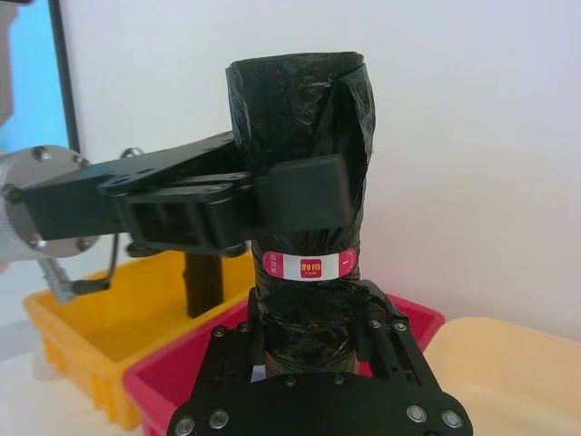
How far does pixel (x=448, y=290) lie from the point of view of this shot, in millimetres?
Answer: ~426 millimetres
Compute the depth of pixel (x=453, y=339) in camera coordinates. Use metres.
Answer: ~0.336 metres
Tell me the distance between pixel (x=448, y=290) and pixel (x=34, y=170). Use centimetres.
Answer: ~41.8 centimetres
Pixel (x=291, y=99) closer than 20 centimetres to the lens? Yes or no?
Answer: yes
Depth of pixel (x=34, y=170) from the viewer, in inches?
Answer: ~6.8 inches
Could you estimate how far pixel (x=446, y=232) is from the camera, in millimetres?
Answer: ~414 millimetres
